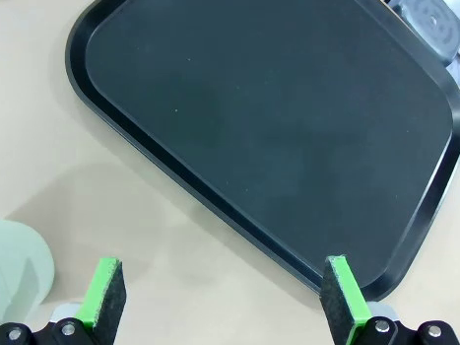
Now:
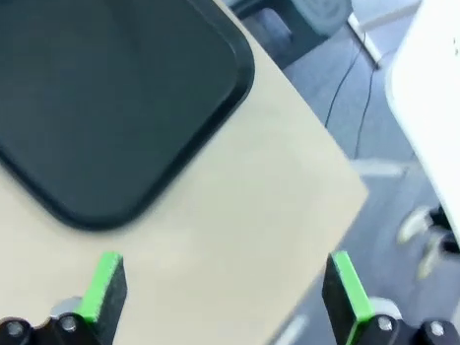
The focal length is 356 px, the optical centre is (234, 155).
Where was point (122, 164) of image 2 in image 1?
[373, 223]
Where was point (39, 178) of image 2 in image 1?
[295, 249]
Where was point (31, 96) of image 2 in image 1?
[276, 157]
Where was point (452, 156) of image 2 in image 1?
out of view
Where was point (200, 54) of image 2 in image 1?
[421, 102]
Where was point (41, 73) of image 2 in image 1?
[284, 131]
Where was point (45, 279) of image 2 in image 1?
out of view
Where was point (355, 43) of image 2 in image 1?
[459, 64]
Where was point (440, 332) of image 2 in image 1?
on the gripper
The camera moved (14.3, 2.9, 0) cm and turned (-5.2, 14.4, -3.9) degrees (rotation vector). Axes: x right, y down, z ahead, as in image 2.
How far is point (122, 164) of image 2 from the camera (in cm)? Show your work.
Same point in image 1: (373, 223)
Lens distortion: too large to triangulate
Depth by eye ~ 31.6 cm
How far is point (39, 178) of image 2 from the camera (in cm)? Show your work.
Same point in image 1: (295, 249)
Lens distortion: too large to triangulate
Depth by eye ~ 27.8 cm
